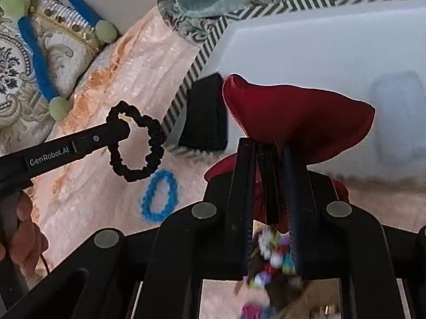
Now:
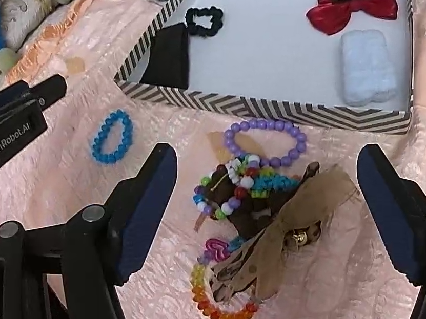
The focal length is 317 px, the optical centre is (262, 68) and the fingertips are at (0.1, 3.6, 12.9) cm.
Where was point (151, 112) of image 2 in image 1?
[194, 171]
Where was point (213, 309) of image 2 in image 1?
out of view
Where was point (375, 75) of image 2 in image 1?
[413, 129]
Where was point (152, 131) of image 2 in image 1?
[195, 191]
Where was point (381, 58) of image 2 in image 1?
[419, 107]
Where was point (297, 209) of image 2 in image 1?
[321, 290]
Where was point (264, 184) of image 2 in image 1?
[293, 262]
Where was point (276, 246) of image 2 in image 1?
out of view
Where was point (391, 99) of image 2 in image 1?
out of view
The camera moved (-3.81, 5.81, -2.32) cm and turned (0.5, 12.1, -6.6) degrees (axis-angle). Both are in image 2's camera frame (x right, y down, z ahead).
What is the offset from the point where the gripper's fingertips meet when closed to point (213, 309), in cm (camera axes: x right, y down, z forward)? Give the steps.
Match in image 1: out of view, so can't triangulate
Depth: about 18.1 cm
Right of the camera: about -3.6 cm
Down from the camera: about 17.7 cm
Offset = (right, down, depth) - fingertips = (-3.6, 17.7, 18.1) - (0.1, 3.6, 12.9) = (-3.7, 14.1, 5.2) cm
Is that point where the fingertips would close? no
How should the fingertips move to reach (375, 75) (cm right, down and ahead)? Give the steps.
Match in image 1: (413, 129)
Lens distortion: too large to triangulate
Depth: about 26.6 cm
Right of the camera: about 9.9 cm
Down from the camera: about 0.5 cm
Offset = (right, down, depth) - fingertips = (9.9, 0.5, 26.6) - (0.1, 3.6, 12.9) = (9.8, -3.1, 13.7) cm
Is that point where the fingertips would close? no
